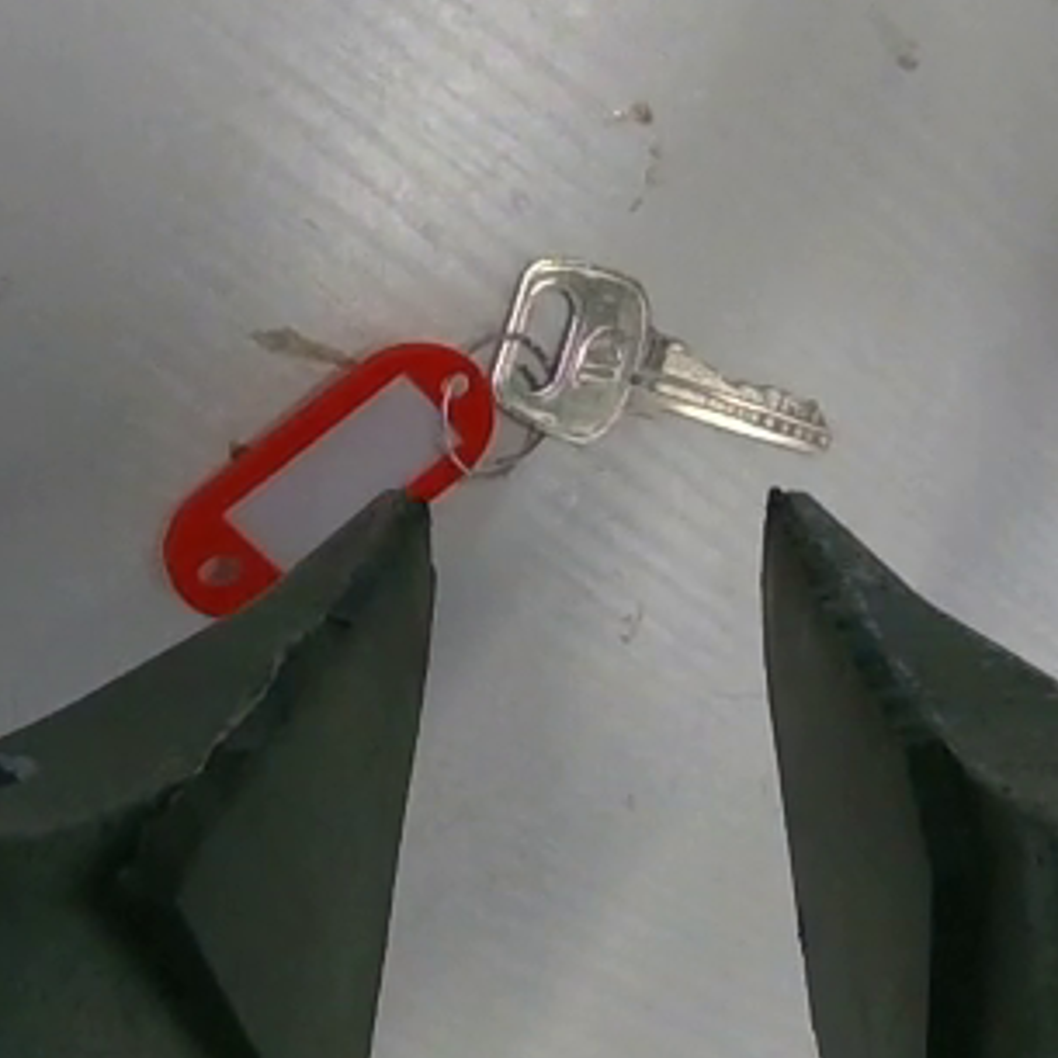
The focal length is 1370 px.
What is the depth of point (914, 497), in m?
0.210
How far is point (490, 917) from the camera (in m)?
0.197
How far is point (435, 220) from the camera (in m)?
0.186
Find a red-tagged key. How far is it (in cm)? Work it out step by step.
Location: (365, 438)
Edges: (167, 561), (484, 380)
Size in pixels = sqrt((484 - 167)^2 + (561 - 380)^2) = 365 px
True size ≈ 4.8 cm
Depth = focal length * true size / size in pixels = 1370 * 4.8 / 365 = 18.0 cm
